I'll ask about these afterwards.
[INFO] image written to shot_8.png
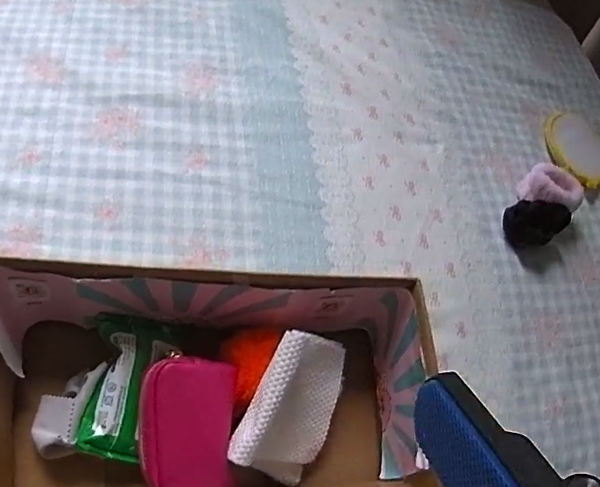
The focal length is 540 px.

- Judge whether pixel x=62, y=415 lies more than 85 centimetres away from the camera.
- no
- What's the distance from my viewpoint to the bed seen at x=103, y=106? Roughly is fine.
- It's about 51 centimetres away.
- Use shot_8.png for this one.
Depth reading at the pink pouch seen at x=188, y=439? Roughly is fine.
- I'd say 35 centimetres.
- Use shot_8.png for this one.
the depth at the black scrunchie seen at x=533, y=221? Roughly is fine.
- 54 centimetres, roughly.
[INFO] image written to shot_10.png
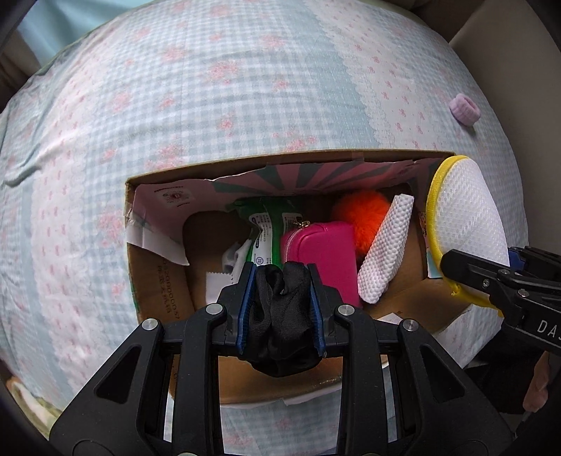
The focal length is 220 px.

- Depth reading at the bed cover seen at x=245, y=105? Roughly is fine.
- Approximately 26 centimetres.
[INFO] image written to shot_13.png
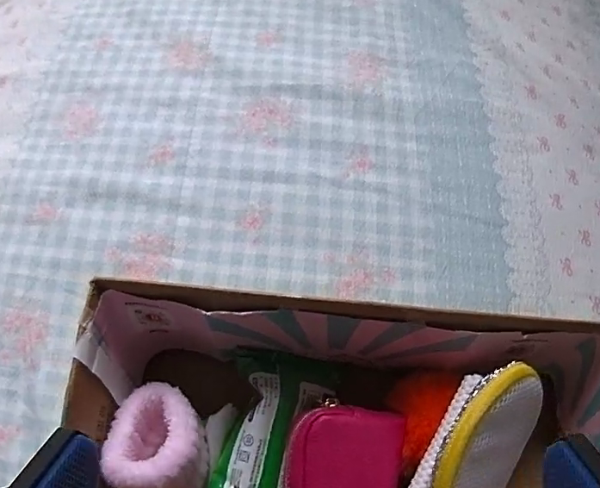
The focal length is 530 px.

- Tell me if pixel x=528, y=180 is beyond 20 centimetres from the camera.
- yes
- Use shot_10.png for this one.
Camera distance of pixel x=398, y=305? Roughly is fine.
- The camera is 20 centimetres from pixel x=398, y=305.
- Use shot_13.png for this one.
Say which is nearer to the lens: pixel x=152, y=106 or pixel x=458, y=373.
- Going with pixel x=458, y=373.
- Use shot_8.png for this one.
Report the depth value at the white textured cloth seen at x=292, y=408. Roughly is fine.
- 35 centimetres or so.
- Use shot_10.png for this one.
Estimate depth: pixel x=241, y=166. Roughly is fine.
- That's 14 centimetres.
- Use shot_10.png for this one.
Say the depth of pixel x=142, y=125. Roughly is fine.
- Looks like 23 centimetres.
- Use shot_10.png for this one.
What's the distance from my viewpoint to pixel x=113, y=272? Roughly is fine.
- Maybe 20 centimetres.
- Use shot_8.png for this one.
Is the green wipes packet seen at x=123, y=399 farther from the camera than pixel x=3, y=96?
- no
